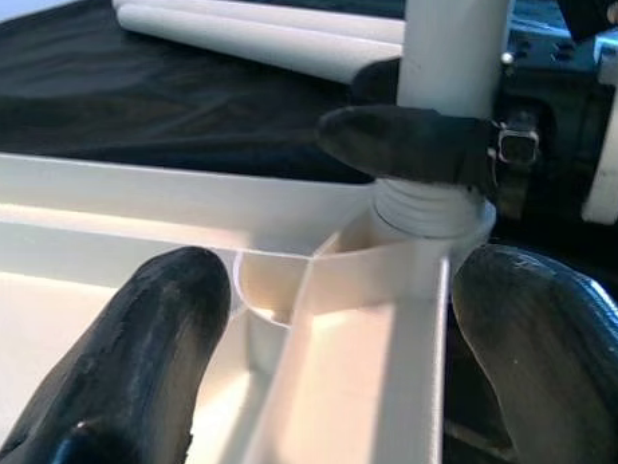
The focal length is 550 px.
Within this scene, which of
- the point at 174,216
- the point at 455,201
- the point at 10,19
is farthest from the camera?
the point at 10,19

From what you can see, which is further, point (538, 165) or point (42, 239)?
point (42, 239)

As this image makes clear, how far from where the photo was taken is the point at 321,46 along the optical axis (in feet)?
1.151

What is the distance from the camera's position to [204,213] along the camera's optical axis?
0.254 m

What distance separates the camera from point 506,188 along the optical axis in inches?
6.97

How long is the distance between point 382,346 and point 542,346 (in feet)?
0.427

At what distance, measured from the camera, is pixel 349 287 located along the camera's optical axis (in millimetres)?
214

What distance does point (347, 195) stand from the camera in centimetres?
23.4

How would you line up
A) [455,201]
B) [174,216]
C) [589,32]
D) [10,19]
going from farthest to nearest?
1. [10,19]
2. [174,216]
3. [455,201]
4. [589,32]

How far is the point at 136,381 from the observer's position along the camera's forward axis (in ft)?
0.207

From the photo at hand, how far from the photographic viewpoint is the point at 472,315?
95 mm

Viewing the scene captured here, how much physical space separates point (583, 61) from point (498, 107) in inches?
1.14

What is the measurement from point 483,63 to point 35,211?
22.0 cm

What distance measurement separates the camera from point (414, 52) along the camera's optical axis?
7.02 inches

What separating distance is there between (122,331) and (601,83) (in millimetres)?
159

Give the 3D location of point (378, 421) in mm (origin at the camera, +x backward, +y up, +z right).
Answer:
(-178, -62, 23)

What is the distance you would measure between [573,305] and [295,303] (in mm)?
143

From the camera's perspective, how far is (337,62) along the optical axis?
1.124 feet

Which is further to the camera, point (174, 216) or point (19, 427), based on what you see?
point (174, 216)

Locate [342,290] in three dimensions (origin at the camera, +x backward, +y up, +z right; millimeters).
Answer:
(-213, -23, 13)

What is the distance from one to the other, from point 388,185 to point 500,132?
50 millimetres

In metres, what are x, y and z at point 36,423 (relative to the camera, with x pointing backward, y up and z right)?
(-0.058, -0.021, -0.030)
